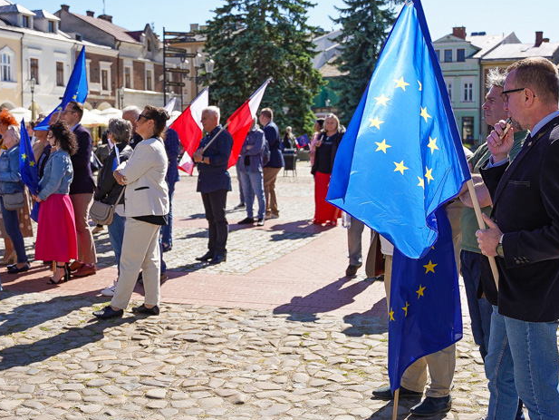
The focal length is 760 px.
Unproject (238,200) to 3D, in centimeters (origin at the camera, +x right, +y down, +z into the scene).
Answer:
(-105, -23, 1982)

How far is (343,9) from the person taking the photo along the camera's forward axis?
49.4 m

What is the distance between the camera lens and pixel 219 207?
1062cm

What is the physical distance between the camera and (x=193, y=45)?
251 ft

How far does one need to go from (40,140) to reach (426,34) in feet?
26.8

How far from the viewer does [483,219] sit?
3476mm

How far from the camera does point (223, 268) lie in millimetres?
10262

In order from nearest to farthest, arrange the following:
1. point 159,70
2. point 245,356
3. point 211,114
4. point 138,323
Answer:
1. point 245,356
2. point 138,323
3. point 211,114
4. point 159,70

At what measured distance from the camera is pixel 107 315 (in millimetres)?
7483

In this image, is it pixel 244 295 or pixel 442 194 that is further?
pixel 244 295

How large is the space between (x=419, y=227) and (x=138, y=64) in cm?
6176

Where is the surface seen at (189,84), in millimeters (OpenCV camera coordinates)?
(-8474, -11830, 72977)

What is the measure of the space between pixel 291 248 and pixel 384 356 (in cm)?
592

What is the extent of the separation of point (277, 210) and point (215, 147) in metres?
5.75

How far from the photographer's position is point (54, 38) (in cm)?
5247

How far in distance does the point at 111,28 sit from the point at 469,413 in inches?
2498

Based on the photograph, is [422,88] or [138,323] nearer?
[422,88]

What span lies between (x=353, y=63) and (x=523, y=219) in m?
47.9

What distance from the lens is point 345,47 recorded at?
50.5m

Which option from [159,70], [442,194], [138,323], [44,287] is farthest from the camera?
[159,70]

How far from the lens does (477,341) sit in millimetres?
4767

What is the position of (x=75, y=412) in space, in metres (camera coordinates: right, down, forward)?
(-1.32, 1.31, 4.99)

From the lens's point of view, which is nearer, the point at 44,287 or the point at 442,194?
the point at 442,194
